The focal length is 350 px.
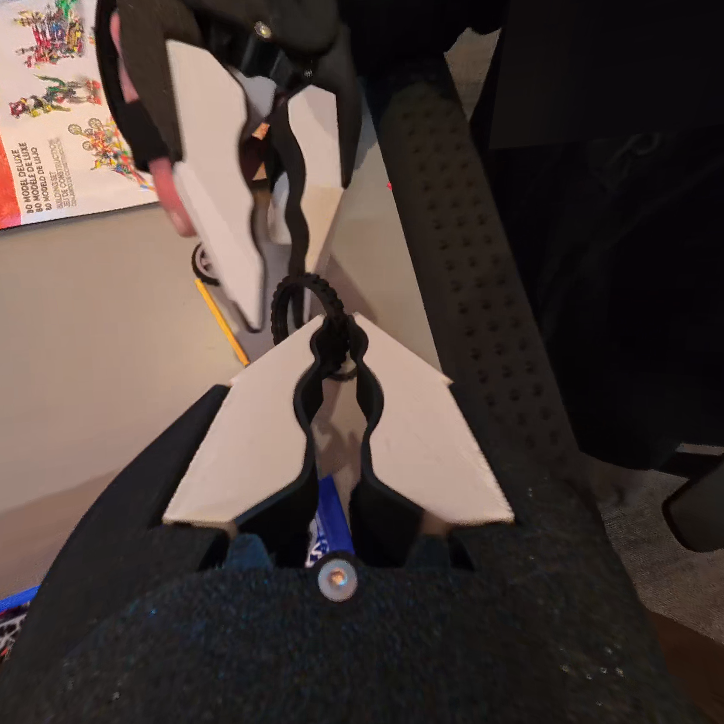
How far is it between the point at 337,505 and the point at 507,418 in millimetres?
166

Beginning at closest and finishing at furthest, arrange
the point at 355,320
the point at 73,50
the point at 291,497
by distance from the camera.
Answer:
1. the point at 291,497
2. the point at 355,320
3. the point at 73,50

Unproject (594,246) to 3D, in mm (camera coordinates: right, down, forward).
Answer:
(190, -96, 298)

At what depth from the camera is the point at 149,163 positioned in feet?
0.43

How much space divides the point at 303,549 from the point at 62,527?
17.3 centimetres

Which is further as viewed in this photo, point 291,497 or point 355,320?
point 355,320

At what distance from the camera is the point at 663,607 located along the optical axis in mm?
1197

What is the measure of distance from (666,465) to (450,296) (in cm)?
59.2

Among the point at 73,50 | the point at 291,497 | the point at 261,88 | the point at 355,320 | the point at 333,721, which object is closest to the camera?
the point at 333,721

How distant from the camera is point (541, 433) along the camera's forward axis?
12.37 inches

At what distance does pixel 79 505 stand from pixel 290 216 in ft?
0.86

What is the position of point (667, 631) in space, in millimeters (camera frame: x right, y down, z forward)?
(447, 395, 550)

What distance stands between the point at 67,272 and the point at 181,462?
12.15 inches

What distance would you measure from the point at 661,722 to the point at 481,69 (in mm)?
1523

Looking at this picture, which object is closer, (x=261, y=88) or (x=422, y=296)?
(x=261, y=88)

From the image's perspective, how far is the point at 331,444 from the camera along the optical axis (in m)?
0.30

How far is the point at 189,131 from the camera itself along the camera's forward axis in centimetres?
11.8

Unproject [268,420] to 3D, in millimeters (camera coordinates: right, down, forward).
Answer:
(-23, 14, 83)

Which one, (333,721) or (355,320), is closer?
(333,721)

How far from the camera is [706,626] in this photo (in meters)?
1.22

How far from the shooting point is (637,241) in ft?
0.91

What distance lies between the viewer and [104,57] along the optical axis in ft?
0.49

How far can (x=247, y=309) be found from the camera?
0.448ft
